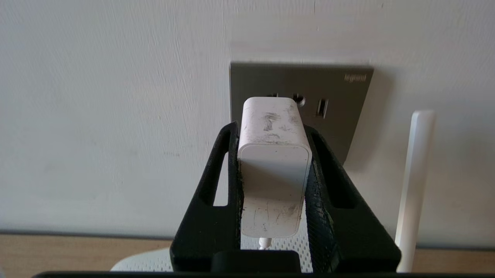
Suppose the lens faces south horizontally: is the wall socket more to the east or west of the image centre?
a: east
b: west
b
In a depth visualization where nearer surfaces are drawn brighter, which would appear darker, the wall socket or the adapter?
a: the wall socket
b: the adapter
a
In a camera coordinate system whose z axis points into the scene, would the wall socket sit at a higher z than the adapter?
a: no
b: yes
b
